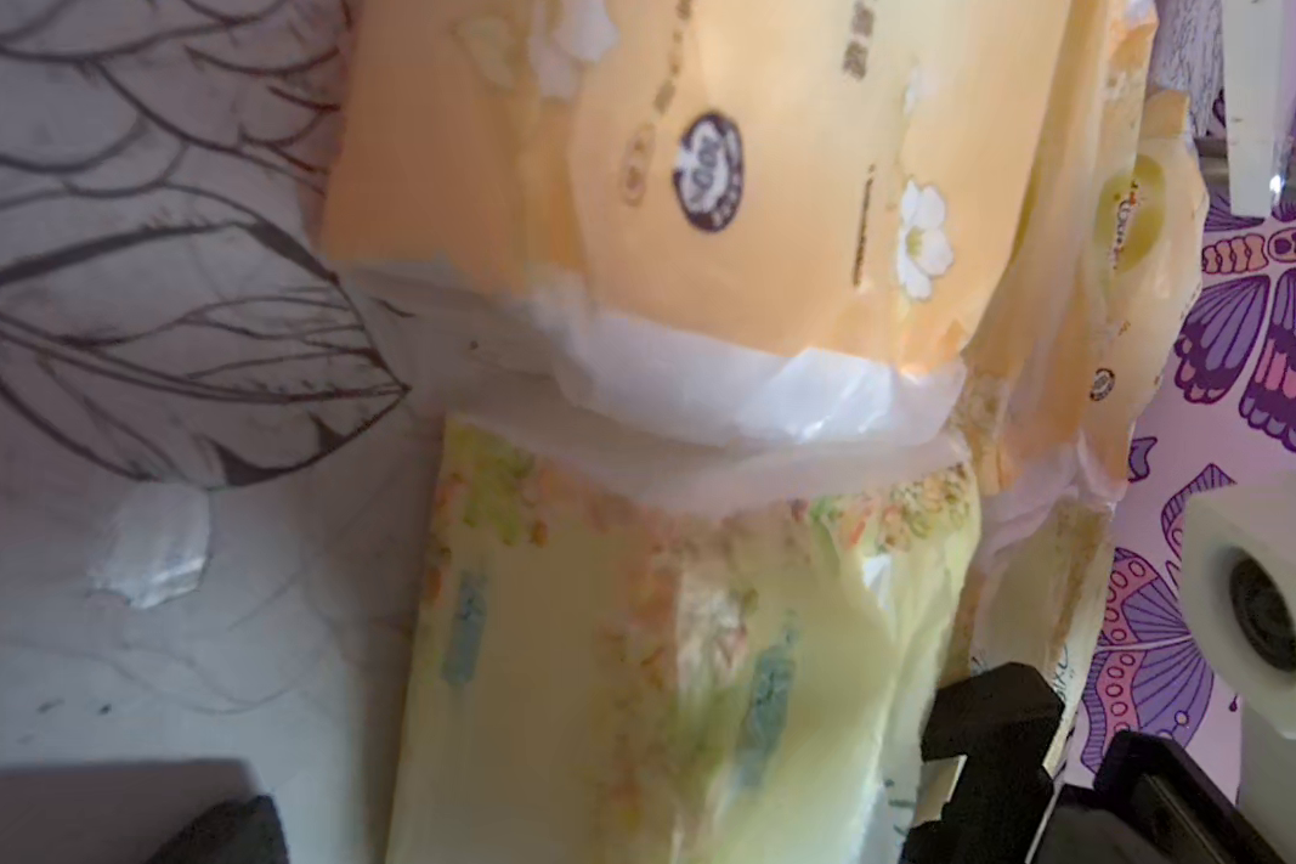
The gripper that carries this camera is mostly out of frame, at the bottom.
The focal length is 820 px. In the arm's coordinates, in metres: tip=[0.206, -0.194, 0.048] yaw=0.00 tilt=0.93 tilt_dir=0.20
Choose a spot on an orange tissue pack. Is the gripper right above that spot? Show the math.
Orange tissue pack: pixel (724, 55)
Going straight down, the gripper lands at: (452, 711)
Gap right in the picture ≈ 0.007 m
Gap up in the picture ≈ 0.081 m
Picture right, in the arm's axes = (cos(yaw), sin(yaw)) = (cos(0.00), sin(0.00)) = (1.000, 0.000)
Picture up, in the arm's axes = (-sin(yaw), cos(yaw)) = (0.000, 1.000)
Move = gap right · picture right + gap up · picture up = 0.007 · (1.000, 0.000) + 0.081 · (0.000, 1.000) = (0.007, 0.081) m
Goal = tip + move = (0.206, -0.194) + (0.007, 0.081) = (0.213, -0.113) m
Length of the move = √(0.007² + 0.081²) = 0.081 m
Lined up (within 0.02 m)? 0.081 ≥ 0.02, so no
